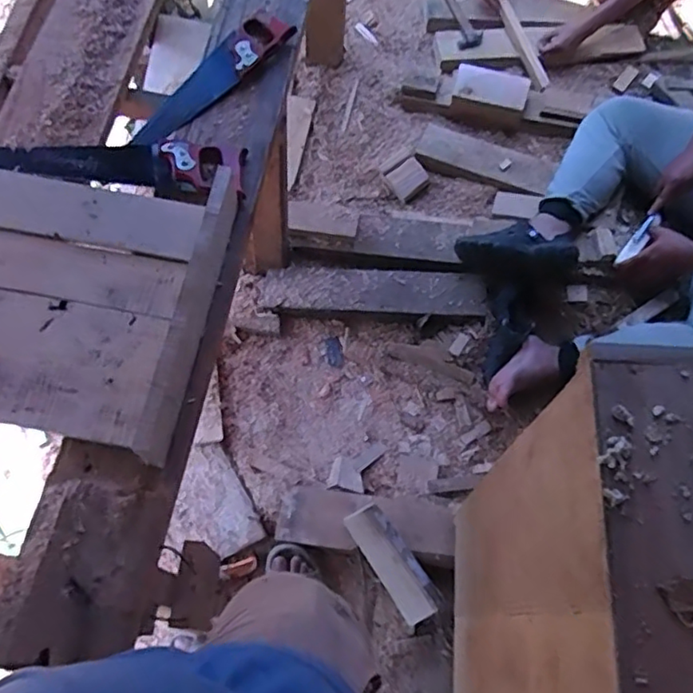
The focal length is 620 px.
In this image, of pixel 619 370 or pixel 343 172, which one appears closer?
pixel 619 370

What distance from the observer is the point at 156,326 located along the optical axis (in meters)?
0.825

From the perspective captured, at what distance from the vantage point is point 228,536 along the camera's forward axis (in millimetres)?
1319

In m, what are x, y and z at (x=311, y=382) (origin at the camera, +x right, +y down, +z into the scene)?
(-0.087, 0.091, 1.541)

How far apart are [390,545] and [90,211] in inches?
33.72

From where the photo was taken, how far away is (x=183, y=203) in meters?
0.901

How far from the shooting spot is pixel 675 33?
1966 mm

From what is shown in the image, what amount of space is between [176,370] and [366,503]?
70.8 centimetres

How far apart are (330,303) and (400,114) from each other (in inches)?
25.55

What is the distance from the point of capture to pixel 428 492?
1393 millimetres

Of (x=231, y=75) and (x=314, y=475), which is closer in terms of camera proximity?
(x=231, y=75)

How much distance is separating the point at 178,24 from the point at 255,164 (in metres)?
1.192

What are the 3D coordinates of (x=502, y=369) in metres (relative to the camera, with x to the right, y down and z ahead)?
(0.370, 0.054, 1.458)

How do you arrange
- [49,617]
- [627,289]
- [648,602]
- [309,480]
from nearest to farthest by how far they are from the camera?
[648,602] → [49,617] → [309,480] → [627,289]

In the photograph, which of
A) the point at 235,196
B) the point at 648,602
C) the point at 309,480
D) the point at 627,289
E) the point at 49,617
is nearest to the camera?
the point at 648,602

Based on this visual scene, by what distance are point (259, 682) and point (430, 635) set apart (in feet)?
2.851

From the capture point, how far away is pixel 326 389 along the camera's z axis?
1538 mm

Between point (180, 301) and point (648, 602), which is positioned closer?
point (648, 602)

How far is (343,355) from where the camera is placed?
5.135 ft

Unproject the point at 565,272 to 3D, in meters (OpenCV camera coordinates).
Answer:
(0.550, -0.185, 1.543)

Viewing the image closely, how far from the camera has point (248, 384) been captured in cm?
150.9

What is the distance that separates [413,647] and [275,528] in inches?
14.67

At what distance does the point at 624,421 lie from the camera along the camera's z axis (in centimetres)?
50.8
